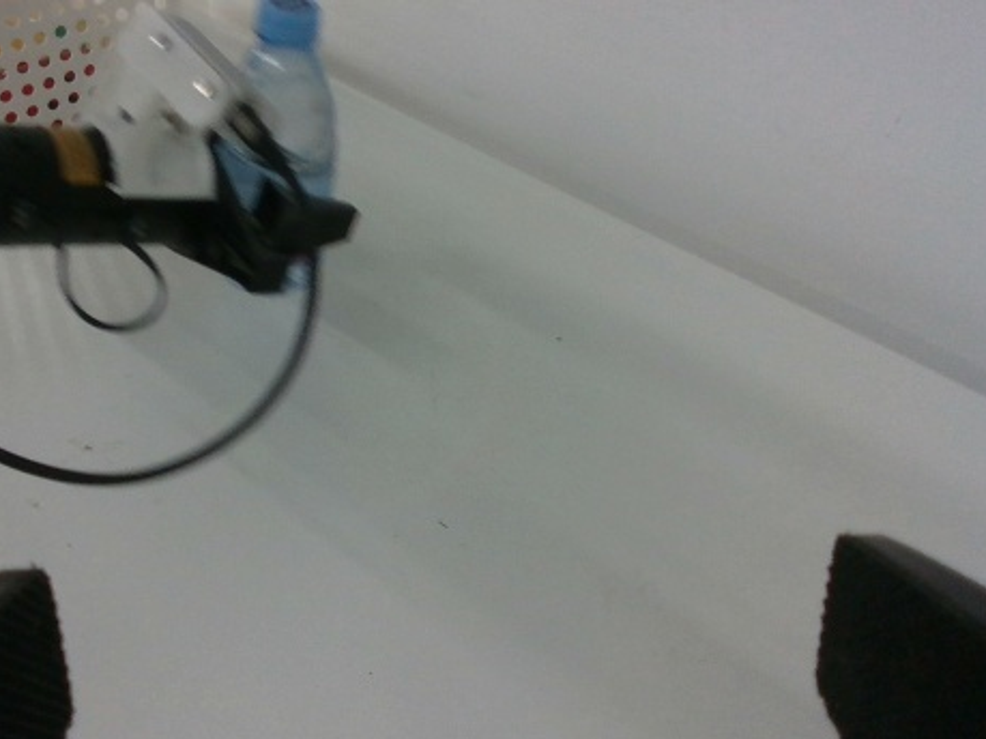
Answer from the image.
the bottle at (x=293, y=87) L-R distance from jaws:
2.4 in to the left
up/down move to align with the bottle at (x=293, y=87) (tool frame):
1.9 in up
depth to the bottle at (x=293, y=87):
18.2 in
